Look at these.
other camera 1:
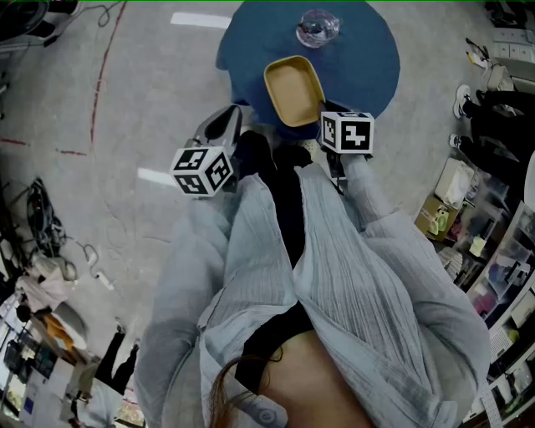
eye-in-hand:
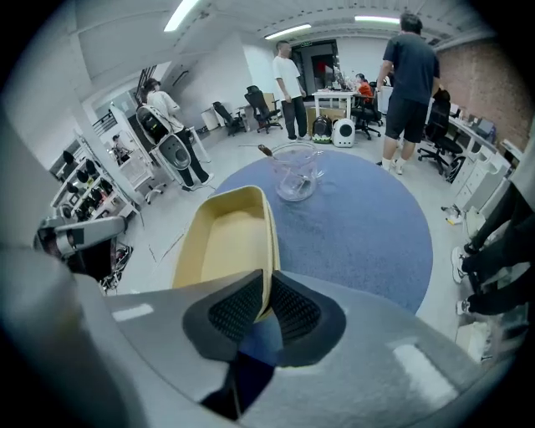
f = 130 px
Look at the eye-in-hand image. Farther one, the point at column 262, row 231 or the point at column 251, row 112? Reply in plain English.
The point at column 251, row 112, I'd say.
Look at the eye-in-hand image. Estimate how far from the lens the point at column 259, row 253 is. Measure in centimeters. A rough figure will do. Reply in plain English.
15 centimeters or so.
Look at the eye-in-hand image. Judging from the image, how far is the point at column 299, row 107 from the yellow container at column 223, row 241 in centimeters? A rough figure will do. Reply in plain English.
About 224 centimeters.
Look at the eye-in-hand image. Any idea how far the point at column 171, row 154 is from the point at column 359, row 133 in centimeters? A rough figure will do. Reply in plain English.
They're about 303 centimeters apart.
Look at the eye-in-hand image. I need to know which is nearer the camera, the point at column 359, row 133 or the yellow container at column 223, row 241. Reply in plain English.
I'd say the yellow container at column 223, row 241.
